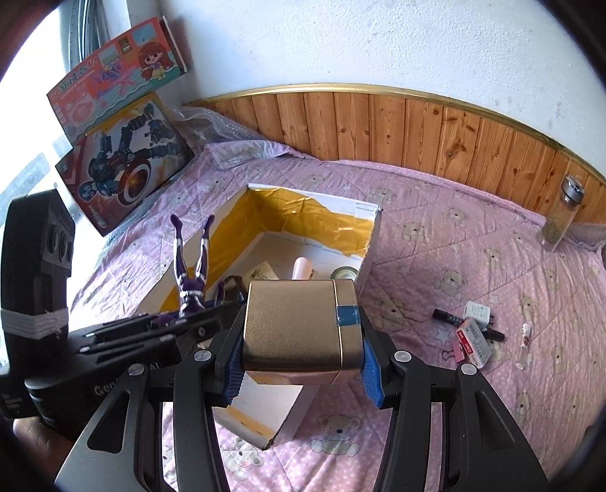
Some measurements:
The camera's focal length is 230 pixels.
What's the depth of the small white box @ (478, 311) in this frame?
26.7 cm
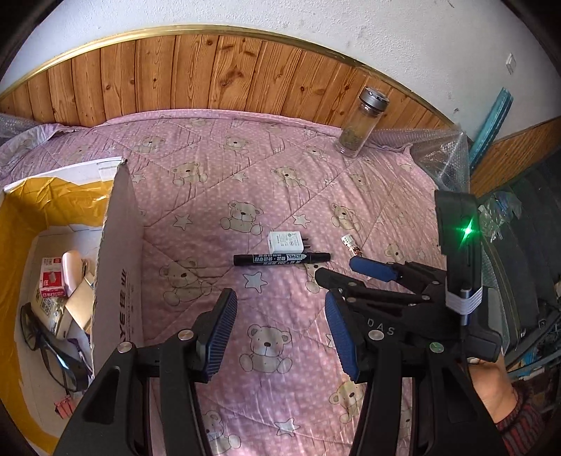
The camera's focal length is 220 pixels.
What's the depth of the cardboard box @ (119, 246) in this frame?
14.8 cm
